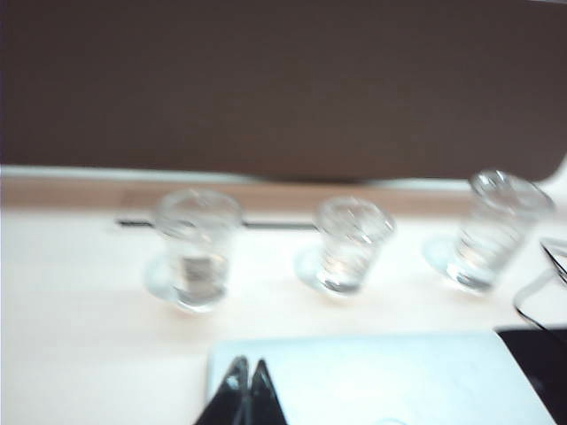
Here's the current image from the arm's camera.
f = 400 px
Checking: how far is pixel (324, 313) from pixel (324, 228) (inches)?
4.3
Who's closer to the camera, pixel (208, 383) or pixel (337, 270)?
pixel (208, 383)
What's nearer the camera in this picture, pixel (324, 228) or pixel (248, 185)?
pixel (324, 228)
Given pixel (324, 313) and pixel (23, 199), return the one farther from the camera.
pixel (23, 199)
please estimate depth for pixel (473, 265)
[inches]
20.8
